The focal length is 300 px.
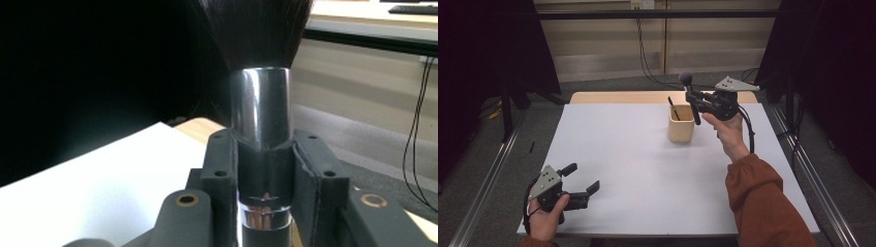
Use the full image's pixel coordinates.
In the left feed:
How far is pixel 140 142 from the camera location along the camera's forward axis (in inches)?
22.03

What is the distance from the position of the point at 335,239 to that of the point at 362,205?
0.015m

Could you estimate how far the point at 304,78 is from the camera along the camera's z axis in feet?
5.085

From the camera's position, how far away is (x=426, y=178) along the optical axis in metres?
1.330

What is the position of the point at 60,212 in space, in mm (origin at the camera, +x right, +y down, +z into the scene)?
(-214, 121, 407)

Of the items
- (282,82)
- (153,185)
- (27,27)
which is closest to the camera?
(282,82)

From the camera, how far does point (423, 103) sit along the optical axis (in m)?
1.179

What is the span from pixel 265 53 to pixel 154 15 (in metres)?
1.095

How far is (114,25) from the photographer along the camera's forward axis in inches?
38.37

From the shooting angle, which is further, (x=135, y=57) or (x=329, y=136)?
(x=329, y=136)

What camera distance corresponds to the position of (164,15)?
113.0cm

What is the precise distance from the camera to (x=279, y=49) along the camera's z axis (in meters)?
0.090

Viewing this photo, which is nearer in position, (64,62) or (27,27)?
(27,27)

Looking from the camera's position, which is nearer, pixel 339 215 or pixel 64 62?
pixel 339 215

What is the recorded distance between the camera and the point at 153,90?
1122mm

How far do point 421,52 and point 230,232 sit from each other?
947 mm

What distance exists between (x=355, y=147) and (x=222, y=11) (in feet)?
5.452

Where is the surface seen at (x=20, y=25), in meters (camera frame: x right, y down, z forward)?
(-0.493, -0.246, 0.774)

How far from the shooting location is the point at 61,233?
0.370 m

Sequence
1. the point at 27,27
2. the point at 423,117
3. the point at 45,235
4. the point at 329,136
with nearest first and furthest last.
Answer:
the point at 45,235, the point at 27,27, the point at 423,117, the point at 329,136

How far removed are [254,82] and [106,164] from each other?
1.510ft

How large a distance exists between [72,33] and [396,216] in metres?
0.972

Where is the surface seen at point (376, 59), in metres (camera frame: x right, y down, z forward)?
(0.681, -0.280, 1.248)
